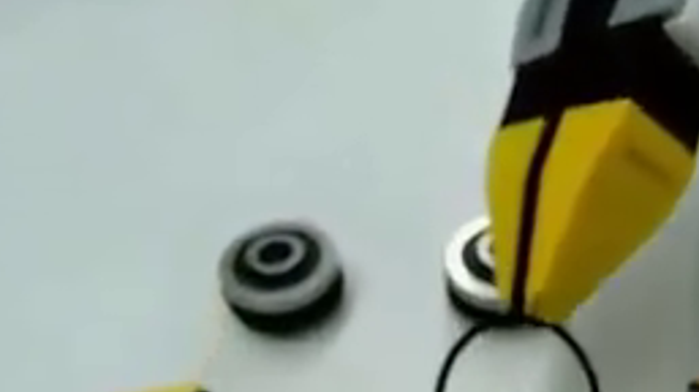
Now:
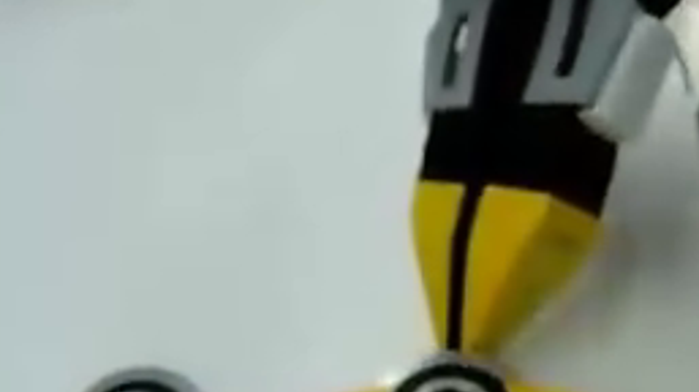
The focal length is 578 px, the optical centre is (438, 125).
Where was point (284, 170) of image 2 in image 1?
[386, 105]
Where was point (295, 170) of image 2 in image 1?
[395, 105]
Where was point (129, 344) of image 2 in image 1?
[264, 217]
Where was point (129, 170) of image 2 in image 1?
[256, 101]
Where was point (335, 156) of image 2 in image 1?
[428, 97]
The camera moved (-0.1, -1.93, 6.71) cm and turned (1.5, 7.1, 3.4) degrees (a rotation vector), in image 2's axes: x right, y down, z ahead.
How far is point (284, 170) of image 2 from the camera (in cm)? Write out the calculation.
Match in image 1: (386, 105)
Lens distortion: small
With the camera's turn undone = (386, 105) rotated by (-1.5, -7.1, -3.4) degrees = (312, 125)
Parallax in y = 125 - 170 = -45 px
Pixels from centre = 125 - 125 = 0 px
Depth = (focal length * move down - pixels from centre * move ahead) / parallax = (578 * (-1.93) - 0 * 6.71) / (-45) = (-1115.54 - 0) / (-45) = -1115.54 / (-45) = 24.8 cm
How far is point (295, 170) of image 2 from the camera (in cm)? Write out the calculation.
Match in image 1: (395, 105)
Lens distortion: small
With the camera's turn undone = (395, 105) rotated by (-1.5, -7.1, -3.4) degrees = (321, 125)
Parallax in y = 125 - 170 = -45 px
Pixels from centre = 125 - 125 = 0 px
Depth = (focal length * move down - pixels from centre * move ahead) / parallax = (578 * (-1.93) - 0 * 6.71) / (-45) = (-1115.54 - 0) / (-45) = -1115.54 / (-45) = 24.8 cm
